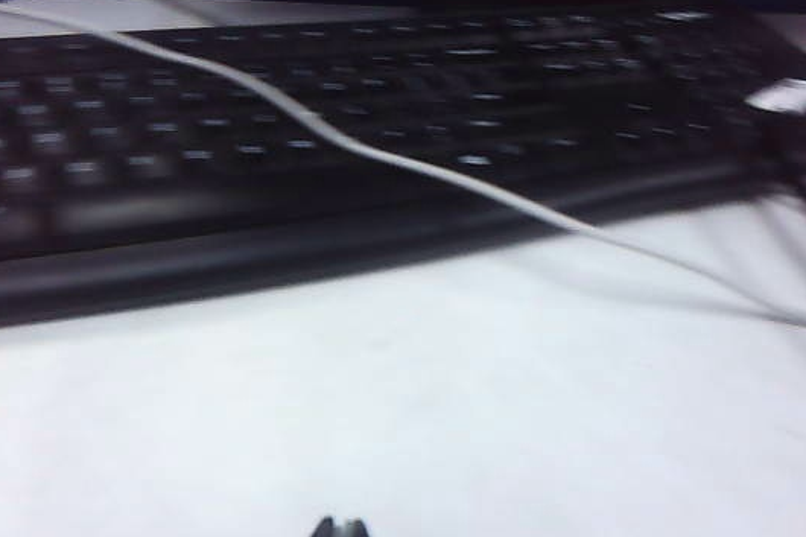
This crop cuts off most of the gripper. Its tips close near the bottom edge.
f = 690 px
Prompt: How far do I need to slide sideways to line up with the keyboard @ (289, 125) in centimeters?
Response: left: 3.9

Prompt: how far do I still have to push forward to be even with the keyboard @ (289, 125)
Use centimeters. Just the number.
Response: 19.2

